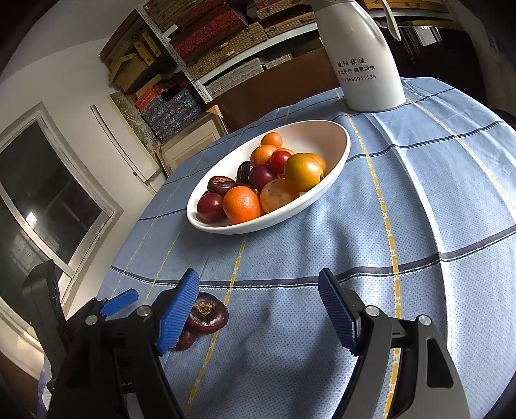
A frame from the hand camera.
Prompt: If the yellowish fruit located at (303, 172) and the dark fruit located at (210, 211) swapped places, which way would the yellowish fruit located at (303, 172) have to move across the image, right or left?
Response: left

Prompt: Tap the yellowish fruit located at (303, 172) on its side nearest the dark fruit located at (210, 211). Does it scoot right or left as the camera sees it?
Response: right

